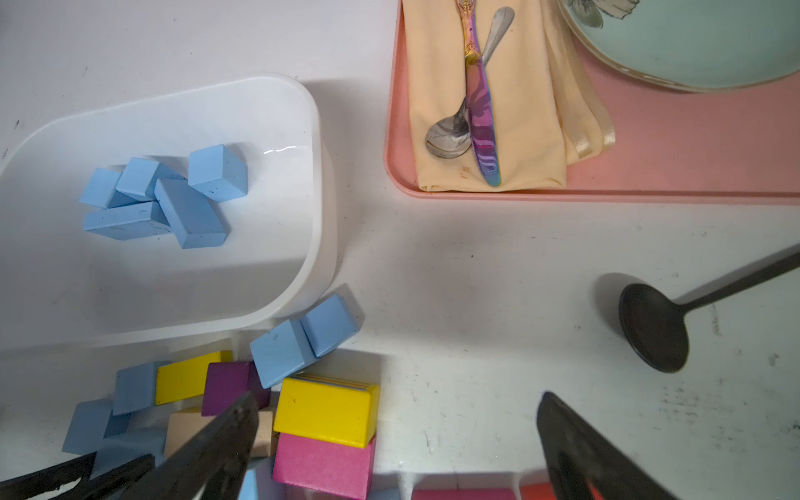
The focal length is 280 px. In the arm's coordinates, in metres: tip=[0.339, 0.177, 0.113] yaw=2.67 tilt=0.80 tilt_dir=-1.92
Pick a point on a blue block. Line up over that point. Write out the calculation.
Blue block: pixel (218, 171)
Going straight down, the gripper lands at: (416, 378)
Offset right in the picture ≈ -0.152 m
Offset up in the picture ≈ 0.139 m
Picture right, in the arm's axes = (cos(yaw), sin(yaw)) = (cos(2.67), sin(2.67)) = (-0.891, 0.454)
Picture up, in the arm's axes = (-sin(yaw), cos(yaw)) = (-0.454, -0.891)
Move = offset right × picture right + offset up × picture up = -0.152 × (-0.891, 0.454) + 0.139 × (-0.454, -0.891) = (0.072, -0.193) m
New position = tip + move = (0.339, 0.177) + (0.072, -0.193) = (0.411, -0.016) m
Length of the move = √(0.072² + (-0.193)²) = 0.206 m
Lined up to begin with (within 0.02 m)? 0.206 ≥ 0.02, so no
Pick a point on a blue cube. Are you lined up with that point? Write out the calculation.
Blue cube: pixel (281, 351)
Going straight down, the gripper lands at: (416, 378)
Offset right in the picture ≈ -0.083 m
Offset up in the picture ≈ 0.016 m
Picture right, in the arm's axes = (cos(yaw), sin(yaw)) = (cos(2.67), sin(2.67)) = (-0.891, 0.454)
Picture up, in the arm's axes = (-sin(yaw), cos(yaw)) = (-0.454, -0.891)
Move = offset right × picture right + offset up × picture up = -0.083 × (-0.891, 0.454) + 0.016 × (-0.454, -0.891) = (0.067, -0.052) m
New position = tip + move = (0.339, 0.177) + (0.067, -0.052) = (0.406, 0.125) m
Length of the move = √(0.067² + (-0.052)²) = 0.085 m
Lined up (within 0.02 m)? 0.085 ≥ 0.02, so no
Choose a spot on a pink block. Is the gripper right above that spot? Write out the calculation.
Pink block: pixel (321, 466)
Going straight down, the gripper lands at: (416, 378)
Offset right in the picture ≈ -0.058 m
Offset up in the picture ≈ -0.045 m
Picture right, in the arm's axes = (cos(yaw), sin(yaw)) = (cos(2.67), sin(2.67)) = (-0.891, 0.454)
Picture up, in the arm's axes = (-sin(yaw), cos(yaw)) = (-0.454, -0.891)
Move = offset right × picture right + offset up × picture up = -0.058 × (-0.891, 0.454) + (-0.045) × (-0.454, -0.891) = (0.072, 0.014) m
New position = tip + move = (0.339, 0.177) + (0.072, 0.014) = (0.411, 0.191) m
Length of the move = √(0.072² + 0.014²) = 0.073 m
Lined up (within 0.02 m)? 0.073 ≥ 0.02, so no
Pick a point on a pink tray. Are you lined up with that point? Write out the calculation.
Pink tray: pixel (704, 148)
Going straight down, the gripper lands at: (416, 378)
Offset right in the picture ≈ 0.214 m
Offset up in the picture ≈ 0.152 m
Picture right, in the arm's axes = (cos(yaw), sin(yaw)) = (cos(2.67), sin(2.67)) = (-0.891, 0.454)
Picture up, in the arm's axes = (-sin(yaw), cos(yaw)) = (-0.454, -0.891)
Move = offset right × picture right + offset up × picture up = 0.214 × (-0.891, 0.454) + 0.152 × (-0.454, -0.891) = (-0.260, -0.038) m
New position = tip + move = (0.339, 0.177) + (-0.260, -0.038) = (0.079, 0.139) m
Length of the move = √((-0.260)² + (-0.038)²) = 0.263 m
Lined up (within 0.02 m)? 0.263 ≥ 0.02, so no
